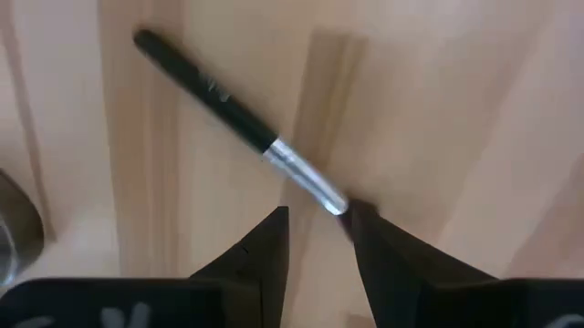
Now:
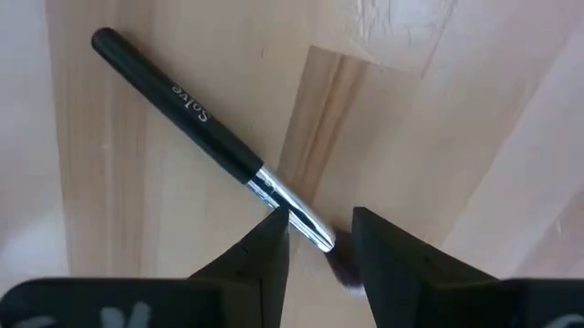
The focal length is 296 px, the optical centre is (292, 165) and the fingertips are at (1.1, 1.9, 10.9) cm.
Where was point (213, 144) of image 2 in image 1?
[234, 120]
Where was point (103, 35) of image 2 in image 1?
[144, 36]
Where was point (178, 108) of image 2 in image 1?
[205, 92]
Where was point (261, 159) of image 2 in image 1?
[276, 133]
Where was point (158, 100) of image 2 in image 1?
[188, 86]
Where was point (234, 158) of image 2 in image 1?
[253, 131]
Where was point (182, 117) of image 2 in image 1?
[206, 101]
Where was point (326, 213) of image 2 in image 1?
[340, 183]
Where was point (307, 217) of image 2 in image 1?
[321, 183]
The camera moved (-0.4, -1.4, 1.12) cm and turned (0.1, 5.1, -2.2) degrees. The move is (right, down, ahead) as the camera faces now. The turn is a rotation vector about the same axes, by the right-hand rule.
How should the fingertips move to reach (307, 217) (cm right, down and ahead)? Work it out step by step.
In image 1: (321, 183)
Lens distortion: small
With the camera's turn undone = (321, 183) rotated by (-0.1, -5.1, 2.2) degrees = (294, 184)
Disparity in y = 184 - 217 = -33 px
Pixels from centre = 184 - 165 = 19 px
Depth = (focal length * move down - pixels from centre * move ahead) / disparity = (296 * (-1.4) - 19 * 1.12) / (-33) = (-414.4 - 21.28) / (-33) = -435.68 / (-33) = 13.2 cm
Right of the camera = (x - centre x) * depth / focal length = (307 - 292) * 13.2 / 296 = 0.7 cm
Down from the camera = (y - centre y) * depth / focal length = (217 - 165) * 13.2 / 296 = 2.3 cm
Offset = (right, down, depth) - fingertips = (0.7, 2.3, 13.2) - (1.1, 1.9, 10.9) = (-0.4, 0.4, 2.3) cm
Would the fingertips close on that exact spot? no
